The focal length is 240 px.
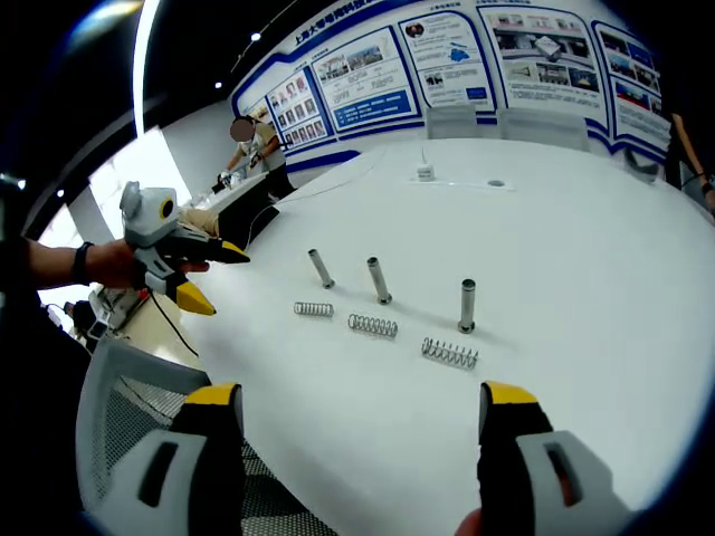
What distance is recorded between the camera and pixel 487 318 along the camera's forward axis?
0.676 ft

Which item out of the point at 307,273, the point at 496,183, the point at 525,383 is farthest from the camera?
the point at 496,183

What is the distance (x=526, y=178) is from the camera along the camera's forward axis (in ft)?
1.364

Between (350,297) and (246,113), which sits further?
(246,113)

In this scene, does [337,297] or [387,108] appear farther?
[387,108]

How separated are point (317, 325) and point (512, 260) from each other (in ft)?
0.828

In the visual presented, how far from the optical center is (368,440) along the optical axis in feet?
0.504

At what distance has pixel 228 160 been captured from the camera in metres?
3.671

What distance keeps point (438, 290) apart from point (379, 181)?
18.05 inches

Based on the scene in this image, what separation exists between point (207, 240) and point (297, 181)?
392.2 cm

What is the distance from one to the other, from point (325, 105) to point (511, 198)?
9.522 ft

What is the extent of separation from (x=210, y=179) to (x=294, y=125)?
2.012 meters

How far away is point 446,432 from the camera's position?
14.1 centimetres

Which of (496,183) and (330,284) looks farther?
(496,183)

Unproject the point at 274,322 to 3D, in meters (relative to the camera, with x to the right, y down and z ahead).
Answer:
(-0.118, 0.061, 0.297)

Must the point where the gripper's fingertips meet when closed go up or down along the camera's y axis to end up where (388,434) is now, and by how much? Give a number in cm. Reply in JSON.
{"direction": "down", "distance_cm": 6.2}

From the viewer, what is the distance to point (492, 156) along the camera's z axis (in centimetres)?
57.8

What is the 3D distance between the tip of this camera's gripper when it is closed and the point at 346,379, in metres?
0.088

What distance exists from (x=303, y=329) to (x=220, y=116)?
5.263 m

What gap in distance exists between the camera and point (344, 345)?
236 mm

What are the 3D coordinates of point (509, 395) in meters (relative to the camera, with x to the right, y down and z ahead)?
(0.066, 0.053, 0.080)

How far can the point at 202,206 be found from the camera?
2153 mm

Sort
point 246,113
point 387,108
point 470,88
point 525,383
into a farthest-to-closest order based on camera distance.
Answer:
1. point 246,113
2. point 387,108
3. point 470,88
4. point 525,383

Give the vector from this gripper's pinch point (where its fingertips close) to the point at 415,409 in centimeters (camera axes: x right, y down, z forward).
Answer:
(3.8, 4.5, 3.9)

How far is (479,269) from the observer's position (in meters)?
0.258

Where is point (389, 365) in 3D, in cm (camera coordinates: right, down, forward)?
(2.5, 8.1, 20.3)

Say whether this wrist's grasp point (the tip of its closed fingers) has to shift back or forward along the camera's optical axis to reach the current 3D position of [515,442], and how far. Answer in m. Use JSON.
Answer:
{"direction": "back", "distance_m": 0.074}
